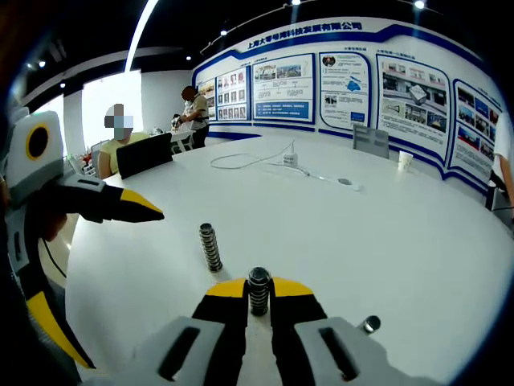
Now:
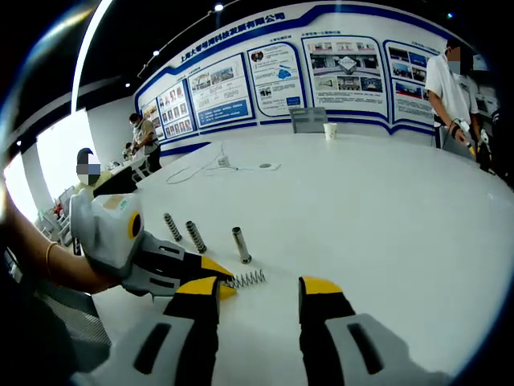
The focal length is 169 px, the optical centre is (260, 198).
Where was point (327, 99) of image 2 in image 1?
[391, 124]
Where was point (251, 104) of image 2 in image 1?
[314, 108]
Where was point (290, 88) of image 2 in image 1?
[357, 102]
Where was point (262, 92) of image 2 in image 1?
[327, 99]
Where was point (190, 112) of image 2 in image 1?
[248, 100]
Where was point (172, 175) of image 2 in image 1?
[219, 158]
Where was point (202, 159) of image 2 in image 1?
[261, 150]
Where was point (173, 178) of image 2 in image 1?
[221, 162]
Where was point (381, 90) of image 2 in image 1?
[444, 130]
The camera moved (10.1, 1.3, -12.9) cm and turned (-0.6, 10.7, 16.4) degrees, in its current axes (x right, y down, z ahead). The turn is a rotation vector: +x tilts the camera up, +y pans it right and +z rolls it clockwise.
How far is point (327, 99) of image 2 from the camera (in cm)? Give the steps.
In image 1: (391, 124)
Lens distortion: too large to triangulate
Estimated depth ≈ 168.5 cm
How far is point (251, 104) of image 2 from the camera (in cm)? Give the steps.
In image 1: (314, 108)
Lens distortion: too large to triangulate
Estimated depth ≈ 214.9 cm
